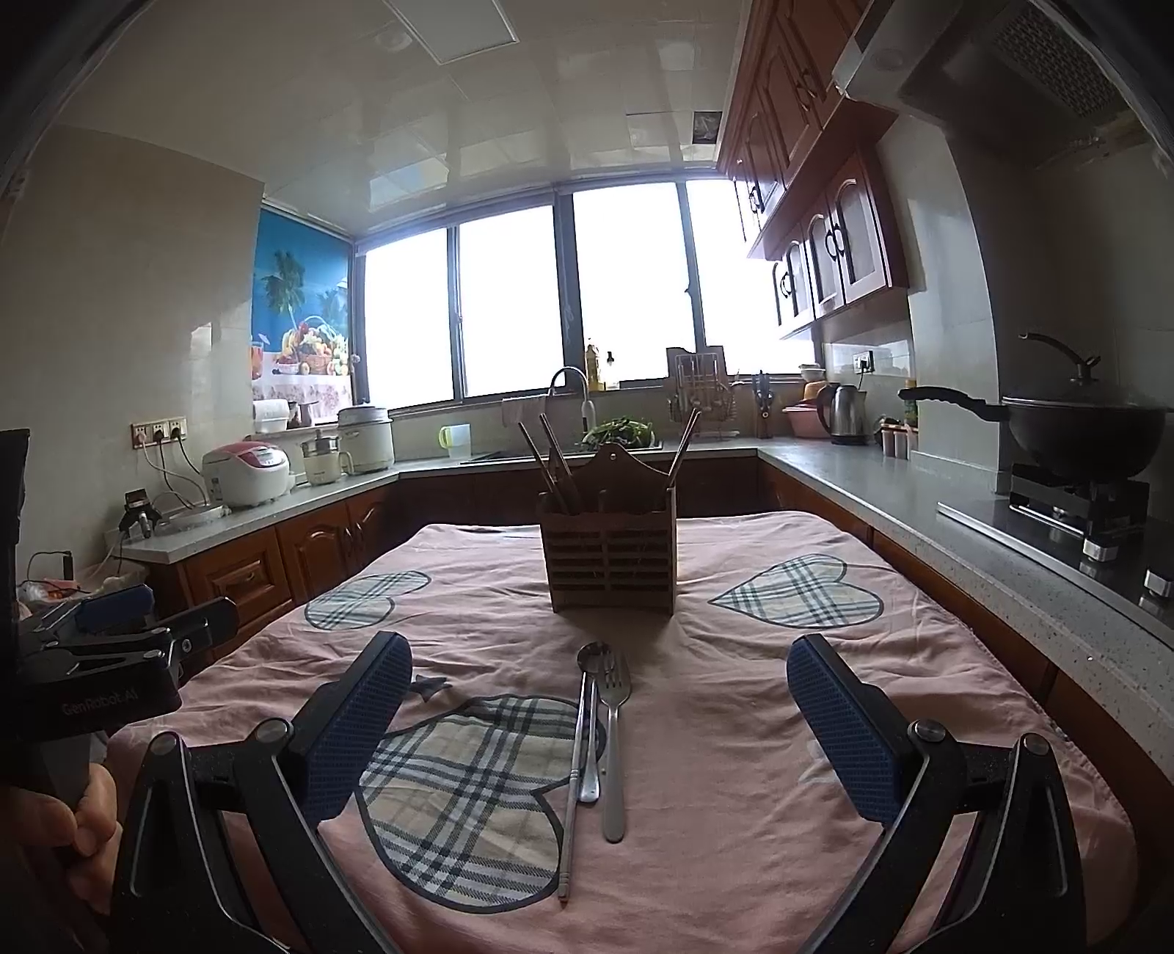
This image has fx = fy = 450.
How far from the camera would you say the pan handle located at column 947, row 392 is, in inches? 21.4 inches
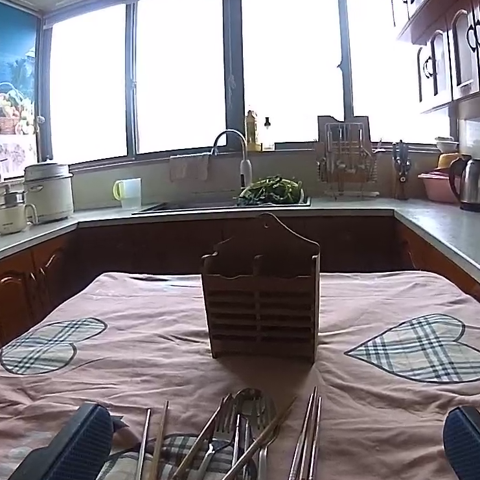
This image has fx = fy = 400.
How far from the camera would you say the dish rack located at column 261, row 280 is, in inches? 19.6 inches
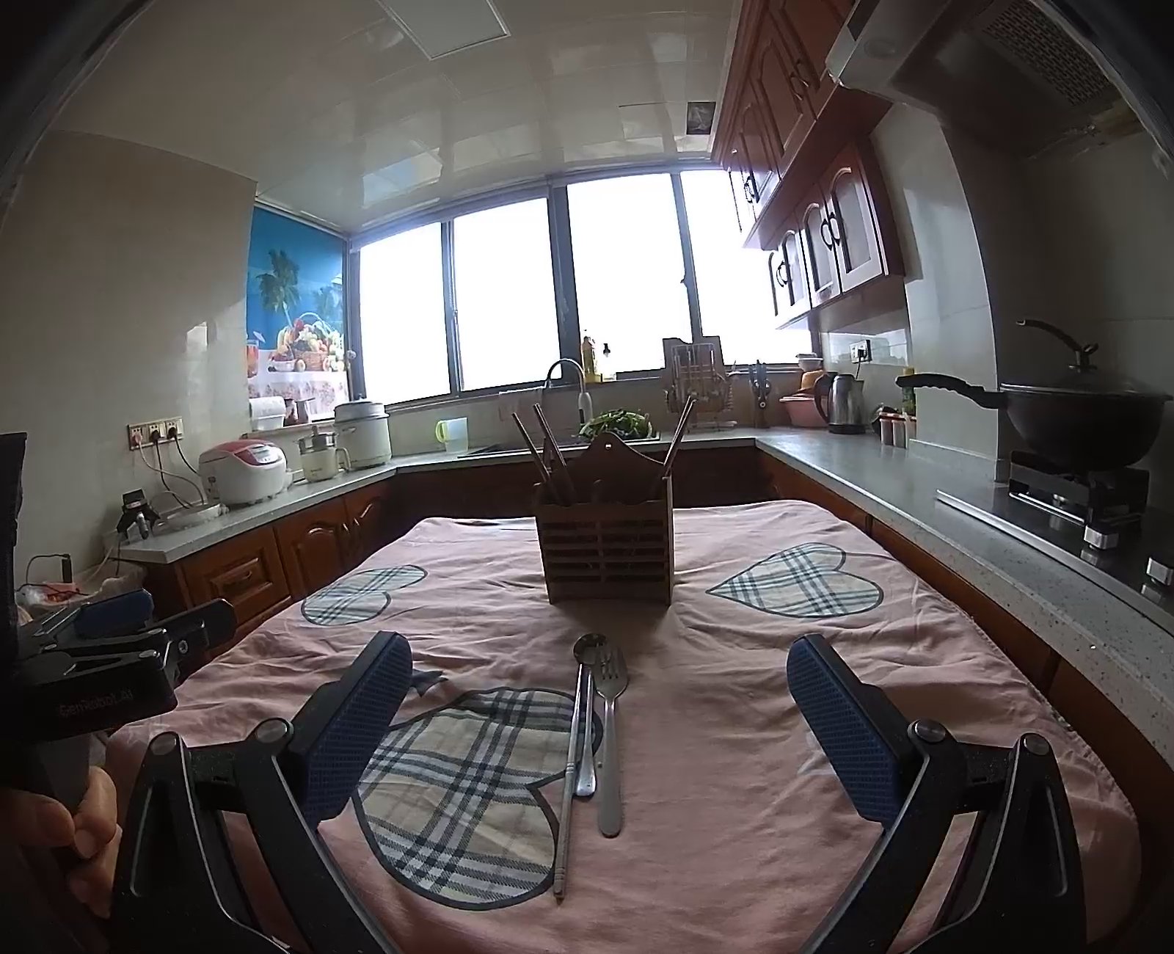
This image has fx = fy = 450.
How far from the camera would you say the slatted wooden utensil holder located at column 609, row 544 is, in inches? 19.3 inches
